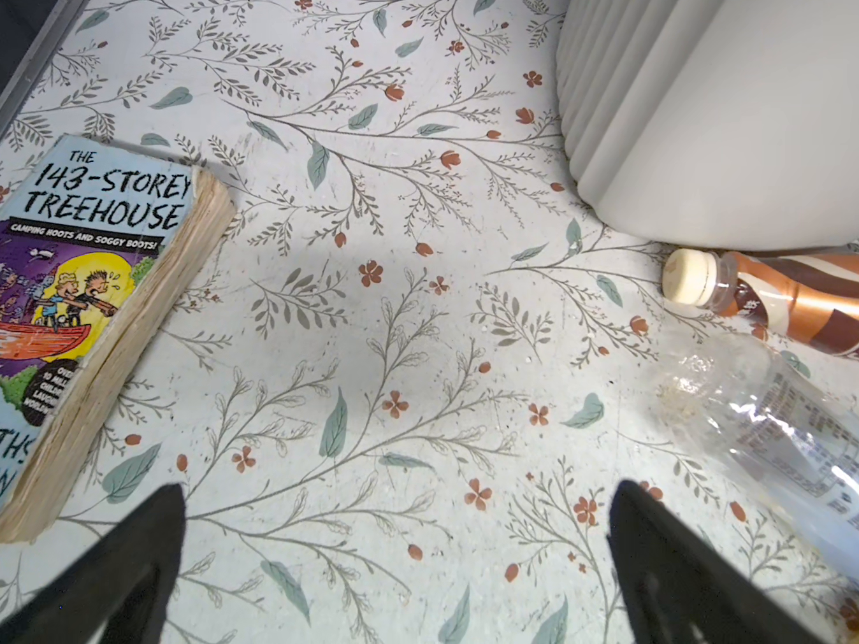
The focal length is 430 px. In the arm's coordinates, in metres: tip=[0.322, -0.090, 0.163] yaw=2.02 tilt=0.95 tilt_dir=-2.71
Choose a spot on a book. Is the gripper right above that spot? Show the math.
Book: pixel (48, 311)
Spot straight below the gripper: (382, 507)
Offset right in the picture ≈ -0.185 m
Offset up in the picture ≈ 0.091 m
Picture right, in the arm's axes = (cos(yaw), sin(yaw)) = (cos(2.02), sin(2.02)) = (-0.434, 0.901)
Picture up, in the arm's axes = (-sin(yaw), cos(yaw)) = (-0.901, -0.434)
Move = offset right · picture right + offset up · picture up = -0.185 · (-0.434, 0.901) + 0.091 · (-0.901, -0.434) = (-0.002, -0.206) m
Goal = tip + move = (0.322, -0.090) + (-0.002, -0.206) = (0.320, -0.296) m
Length of the move = √((-0.002)² + (-0.206)²) = 0.206 m
Lined up (within 0.02 m)? 0.206 ≥ 0.02, so no
